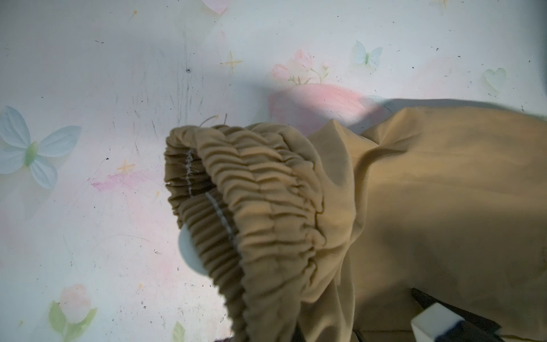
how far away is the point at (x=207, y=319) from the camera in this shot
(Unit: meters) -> The point at (x=207, y=319) sits about 0.253m away.
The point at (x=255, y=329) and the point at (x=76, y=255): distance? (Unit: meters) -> Around 0.298m.
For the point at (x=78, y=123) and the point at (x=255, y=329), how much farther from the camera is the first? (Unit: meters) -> Around 0.177m, I think.
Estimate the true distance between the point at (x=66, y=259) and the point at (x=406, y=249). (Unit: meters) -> Somewhere around 0.447m.
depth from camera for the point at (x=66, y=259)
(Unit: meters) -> Roughly 0.247m.
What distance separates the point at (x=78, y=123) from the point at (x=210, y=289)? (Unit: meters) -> I'd say 0.270m.
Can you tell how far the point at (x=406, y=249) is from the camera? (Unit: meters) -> Estimated at 0.257m.
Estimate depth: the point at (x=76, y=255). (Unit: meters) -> About 0.248m from the camera.
